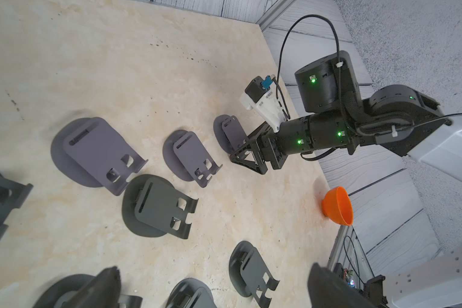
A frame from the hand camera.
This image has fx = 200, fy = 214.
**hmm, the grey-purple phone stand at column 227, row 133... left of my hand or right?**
Right, that's it.

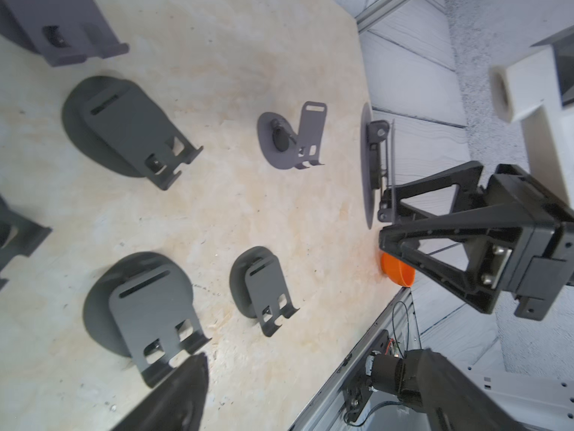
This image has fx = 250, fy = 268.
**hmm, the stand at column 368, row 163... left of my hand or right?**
Right, that's it.

